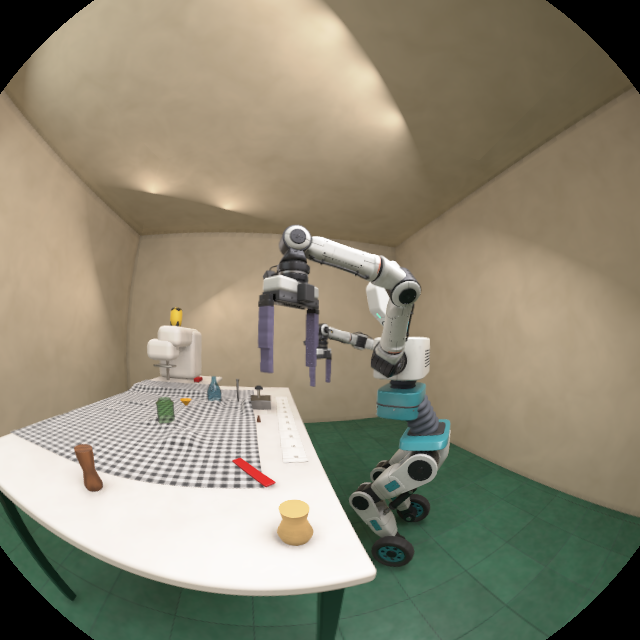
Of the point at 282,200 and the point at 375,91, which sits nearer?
the point at 375,91

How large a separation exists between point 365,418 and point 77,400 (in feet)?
12.055

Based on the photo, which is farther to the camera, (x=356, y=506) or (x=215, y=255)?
(x=215, y=255)

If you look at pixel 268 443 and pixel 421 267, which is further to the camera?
pixel 421 267

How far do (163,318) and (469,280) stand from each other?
3.689 m

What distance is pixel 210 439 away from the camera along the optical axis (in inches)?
29.19

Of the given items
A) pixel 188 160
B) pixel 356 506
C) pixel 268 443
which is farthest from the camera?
pixel 188 160

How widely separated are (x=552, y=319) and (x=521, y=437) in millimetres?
950

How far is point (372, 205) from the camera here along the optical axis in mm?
2351

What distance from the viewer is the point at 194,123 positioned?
3.580 feet

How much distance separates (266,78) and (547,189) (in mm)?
2080

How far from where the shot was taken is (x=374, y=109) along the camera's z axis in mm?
1082

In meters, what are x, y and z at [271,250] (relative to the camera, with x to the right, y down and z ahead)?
(-0.665, -0.953, 3.097)

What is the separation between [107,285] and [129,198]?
3.565 ft

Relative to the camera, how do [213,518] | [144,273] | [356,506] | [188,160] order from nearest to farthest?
[213,518] < [356,506] < [188,160] < [144,273]

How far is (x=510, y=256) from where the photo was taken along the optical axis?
1.480 metres

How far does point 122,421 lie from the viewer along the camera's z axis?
700mm

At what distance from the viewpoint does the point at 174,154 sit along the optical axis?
1.355m

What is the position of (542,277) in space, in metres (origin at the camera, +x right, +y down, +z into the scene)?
(1.656, -0.316, 1.181)

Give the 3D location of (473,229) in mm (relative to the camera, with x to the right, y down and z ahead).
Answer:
(1527, -900, 1885)

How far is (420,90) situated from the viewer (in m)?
0.851

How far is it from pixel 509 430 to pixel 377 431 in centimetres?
160.3

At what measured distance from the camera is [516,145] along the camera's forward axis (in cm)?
101.5
